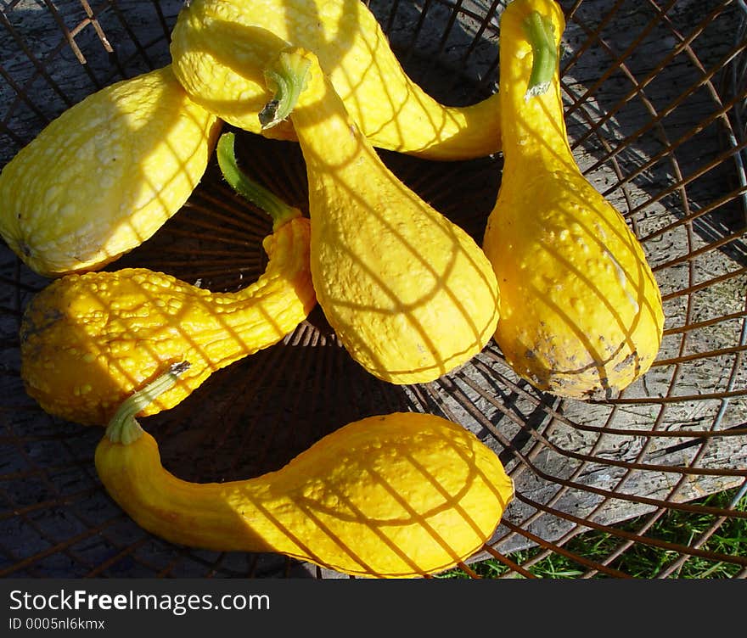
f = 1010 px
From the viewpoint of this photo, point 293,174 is 55.2 centimeters away.
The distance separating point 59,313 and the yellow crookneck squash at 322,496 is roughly 14.2 centimeters.
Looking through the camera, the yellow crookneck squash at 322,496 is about 43.6 centimeters away.
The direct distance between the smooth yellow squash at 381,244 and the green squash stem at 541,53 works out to 10.7 centimeters.
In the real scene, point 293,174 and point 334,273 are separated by 13.3 centimeters, point to point.
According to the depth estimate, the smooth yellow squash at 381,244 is 42.7 centimeters from the camera.
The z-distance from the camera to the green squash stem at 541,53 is 43.3 centimeters.
